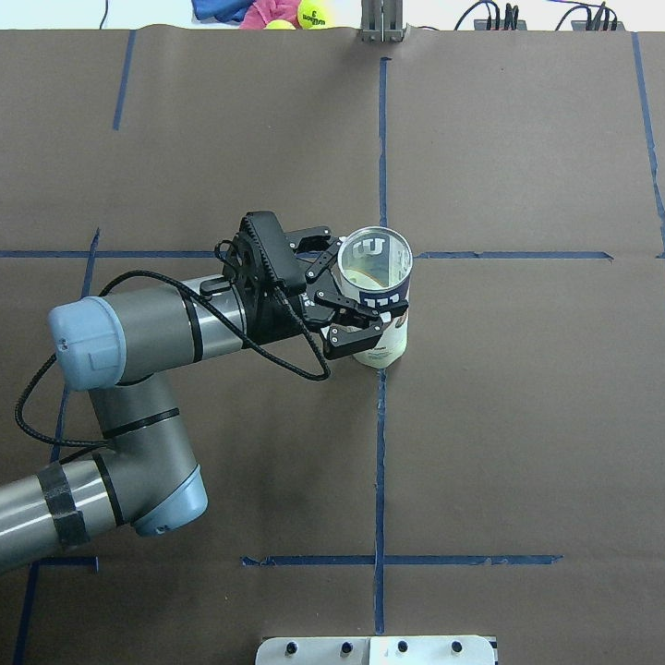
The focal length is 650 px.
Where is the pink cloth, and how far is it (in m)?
(260, 13), 1.159 m
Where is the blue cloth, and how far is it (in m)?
(231, 10), 1.172 m
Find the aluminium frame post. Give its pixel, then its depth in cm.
(381, 20), 99.0 cm
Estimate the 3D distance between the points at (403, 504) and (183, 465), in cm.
27.2
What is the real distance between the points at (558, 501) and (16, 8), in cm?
127.9
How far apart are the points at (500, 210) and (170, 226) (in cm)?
46.7
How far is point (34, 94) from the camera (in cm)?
98.5
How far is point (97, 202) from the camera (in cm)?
92.6
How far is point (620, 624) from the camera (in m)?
0.737
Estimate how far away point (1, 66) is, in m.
1.015
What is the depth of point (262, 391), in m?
0.825
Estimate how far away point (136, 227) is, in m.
0.904
